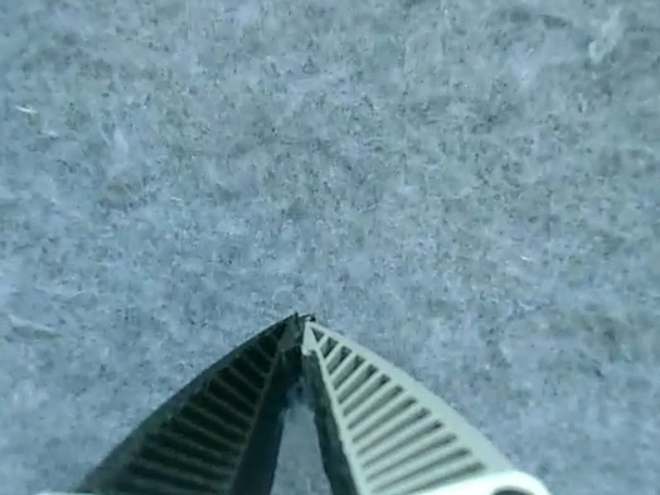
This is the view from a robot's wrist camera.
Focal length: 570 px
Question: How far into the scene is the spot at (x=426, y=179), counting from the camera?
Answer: 13.4 cm

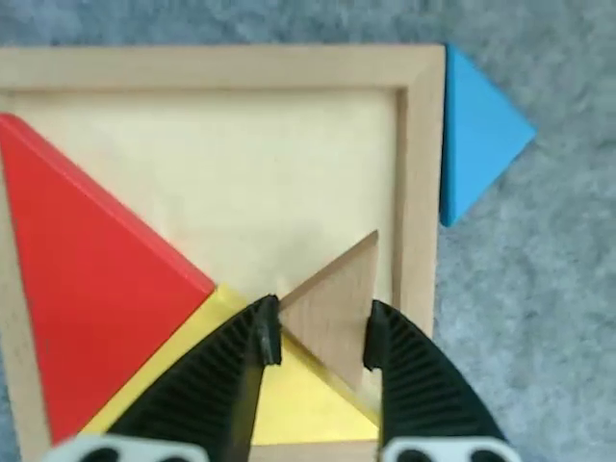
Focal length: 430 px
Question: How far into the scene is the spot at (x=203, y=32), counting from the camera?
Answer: 11.6 cm

